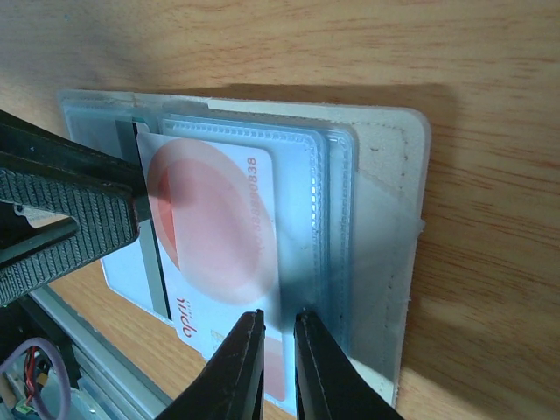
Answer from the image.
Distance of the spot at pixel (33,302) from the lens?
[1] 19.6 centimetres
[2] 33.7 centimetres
[2]
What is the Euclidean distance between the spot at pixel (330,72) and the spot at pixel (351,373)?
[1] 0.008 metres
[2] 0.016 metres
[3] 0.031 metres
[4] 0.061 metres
[4]
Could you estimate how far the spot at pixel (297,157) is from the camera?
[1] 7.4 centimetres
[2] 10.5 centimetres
[1]
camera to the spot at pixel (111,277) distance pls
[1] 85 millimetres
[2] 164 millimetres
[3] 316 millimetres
[2]
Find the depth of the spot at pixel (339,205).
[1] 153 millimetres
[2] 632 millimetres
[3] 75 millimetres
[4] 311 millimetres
[3]
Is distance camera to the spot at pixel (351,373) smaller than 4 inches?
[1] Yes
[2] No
[1]
